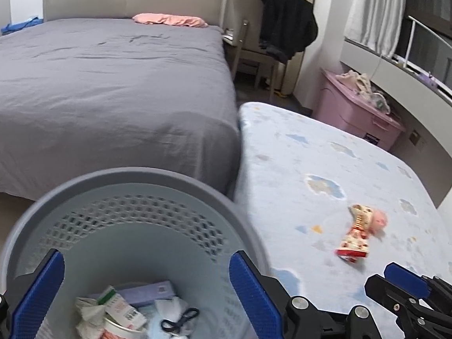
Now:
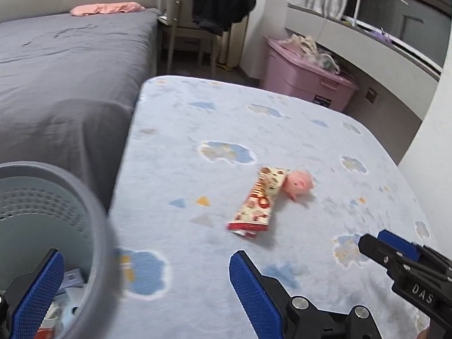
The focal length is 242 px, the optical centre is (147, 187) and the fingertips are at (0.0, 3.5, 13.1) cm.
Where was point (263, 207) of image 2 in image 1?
[363, 238]
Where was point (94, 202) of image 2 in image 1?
[245, 221]
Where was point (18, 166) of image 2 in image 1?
[151, 173]
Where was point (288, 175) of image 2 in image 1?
[373, 212]
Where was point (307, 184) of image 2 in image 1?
[385, 222]
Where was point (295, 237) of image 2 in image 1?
[375, 265]
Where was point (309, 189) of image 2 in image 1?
[383, 226]
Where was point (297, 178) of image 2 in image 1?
[379, 216]
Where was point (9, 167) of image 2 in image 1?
[140, 172]
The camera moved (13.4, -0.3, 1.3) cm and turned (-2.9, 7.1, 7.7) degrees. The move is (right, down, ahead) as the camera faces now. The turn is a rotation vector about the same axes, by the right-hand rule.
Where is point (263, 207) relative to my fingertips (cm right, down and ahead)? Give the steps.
Match in image 1: (363, 238)
Lens distortion: too large to triangulate
Depth by eye ≈ 23.5 cm
Right of the camera ≈ 12.3 cm
Down from the camera ≈ 2.1 cm
Offset = (right, down, depth) − fingertips = (12.3, 2.1, 23.5) − (0.0, 3.5, 13.1) = (12.3, -1.4, 10.4) cm
Would closing now pinch that exact spot? no
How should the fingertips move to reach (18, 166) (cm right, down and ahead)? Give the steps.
Match in image 1: (151, 173)
Lens distortion: too large to triangulate
Depth by eye ≈ 27.7 cm
Right of the camera ≈ -16.5 cm
Down from the camera ≈ -2.7 cm
Offset = (right, down, depth) − fingertips = (-16.5, -2.7, 27.7) − (0.0, 3.5, 13.1) = (-16.5, -6.2, 14.6) cm
Would closing now pinch that exact spot? no
